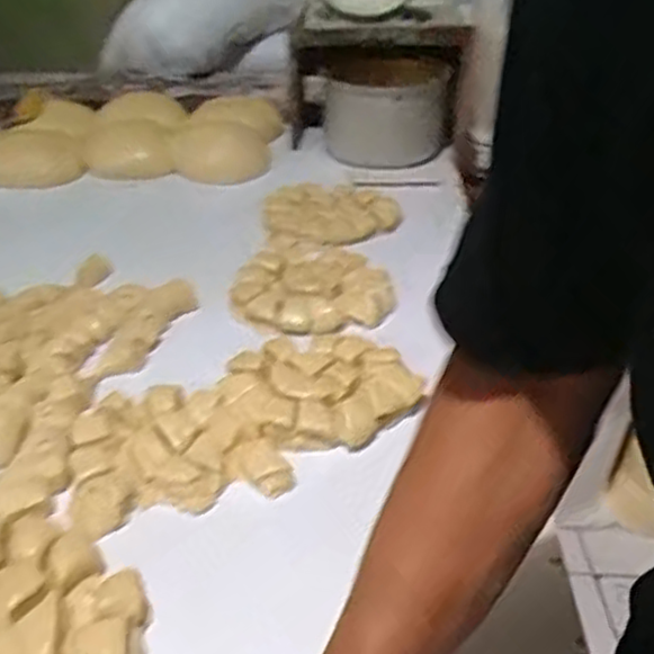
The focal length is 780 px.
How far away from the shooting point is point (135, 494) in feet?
2.189

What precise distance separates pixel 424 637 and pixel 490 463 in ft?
0.301

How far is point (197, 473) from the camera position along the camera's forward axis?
2.241 feet

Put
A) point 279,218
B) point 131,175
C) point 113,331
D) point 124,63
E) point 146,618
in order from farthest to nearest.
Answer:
point 124,63 → point 131,175 → point 279,218 → point 113,331 → point 146,618

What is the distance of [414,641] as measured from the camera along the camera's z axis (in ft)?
1.280

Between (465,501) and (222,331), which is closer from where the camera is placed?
(465,501)

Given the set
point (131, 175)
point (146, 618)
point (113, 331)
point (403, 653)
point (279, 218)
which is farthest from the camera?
point (131, 175)

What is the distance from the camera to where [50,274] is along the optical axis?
54.05 inches

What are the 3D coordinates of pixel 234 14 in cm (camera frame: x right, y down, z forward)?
(-25.8, -87.1, 216.1)

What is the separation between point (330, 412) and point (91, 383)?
0.857 ft

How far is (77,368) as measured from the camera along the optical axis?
83.0 centimetres

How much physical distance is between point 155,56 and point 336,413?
1709 millimetres

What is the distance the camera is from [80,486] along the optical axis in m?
0.664

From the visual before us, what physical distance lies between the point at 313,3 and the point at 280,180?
317mm

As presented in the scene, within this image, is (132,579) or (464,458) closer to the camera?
(464,458)

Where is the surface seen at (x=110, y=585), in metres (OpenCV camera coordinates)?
(-0.158, 0.189, 0.564)

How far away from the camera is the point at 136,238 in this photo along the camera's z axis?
57.69 inches

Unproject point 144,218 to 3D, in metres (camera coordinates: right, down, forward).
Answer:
(-0.344, -0.204, 1.455)

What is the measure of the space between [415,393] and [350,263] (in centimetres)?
29.0

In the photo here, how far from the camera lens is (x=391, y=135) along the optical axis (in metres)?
1.303

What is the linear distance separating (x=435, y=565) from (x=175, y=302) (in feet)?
2.042

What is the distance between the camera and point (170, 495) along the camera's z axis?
2.191 feet

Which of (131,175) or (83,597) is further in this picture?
(131,175)
